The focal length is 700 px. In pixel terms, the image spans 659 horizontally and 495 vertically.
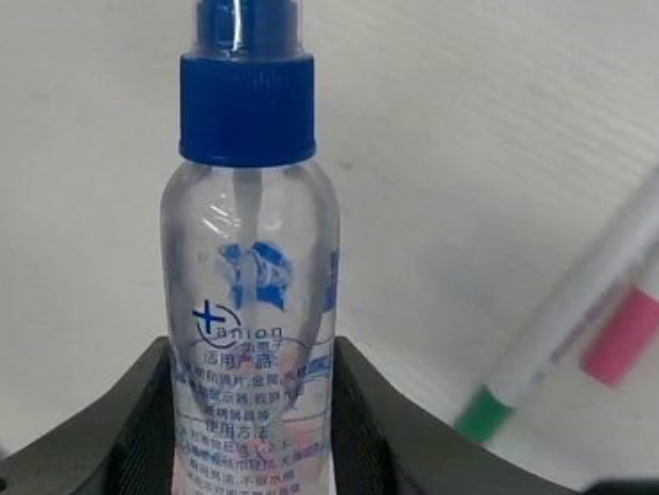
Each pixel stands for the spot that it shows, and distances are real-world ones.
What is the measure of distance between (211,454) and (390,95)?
0.448 feet

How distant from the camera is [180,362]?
0.121 metres

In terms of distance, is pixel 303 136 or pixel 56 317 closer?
pixel 303 136

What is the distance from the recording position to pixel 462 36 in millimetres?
215

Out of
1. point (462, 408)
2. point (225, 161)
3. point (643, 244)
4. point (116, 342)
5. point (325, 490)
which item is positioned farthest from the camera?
point (116, 342)

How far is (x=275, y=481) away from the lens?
12.5 centimetres

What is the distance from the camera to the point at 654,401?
218 mm

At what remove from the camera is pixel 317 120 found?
22.8 centimetres

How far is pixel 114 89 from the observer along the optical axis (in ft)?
0.797

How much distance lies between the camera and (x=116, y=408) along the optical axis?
99 mm

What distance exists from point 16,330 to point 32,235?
39mm

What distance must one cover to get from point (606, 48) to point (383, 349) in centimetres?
11.2

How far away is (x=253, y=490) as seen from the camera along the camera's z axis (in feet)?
0.407

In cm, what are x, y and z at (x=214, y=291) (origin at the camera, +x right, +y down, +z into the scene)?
(-1.9, 0.7, 11.2)

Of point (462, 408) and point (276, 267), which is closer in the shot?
point (276, 267)

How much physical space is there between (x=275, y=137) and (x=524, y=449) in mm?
161

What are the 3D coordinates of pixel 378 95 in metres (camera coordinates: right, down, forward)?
(0.015, -0.048, 0.223)

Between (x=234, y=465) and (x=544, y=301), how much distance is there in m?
0.128

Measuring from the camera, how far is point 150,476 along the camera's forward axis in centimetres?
9.8

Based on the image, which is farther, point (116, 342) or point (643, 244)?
point (116, 342)

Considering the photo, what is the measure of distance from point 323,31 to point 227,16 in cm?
12.7

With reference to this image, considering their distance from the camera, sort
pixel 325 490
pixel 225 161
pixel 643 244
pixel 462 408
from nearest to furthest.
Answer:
pixel 225 161 → pixel 325 490 → pixel 643 244 → pixel 462 408

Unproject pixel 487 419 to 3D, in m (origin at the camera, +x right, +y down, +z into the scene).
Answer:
(0.050, 0.055, 0.228)
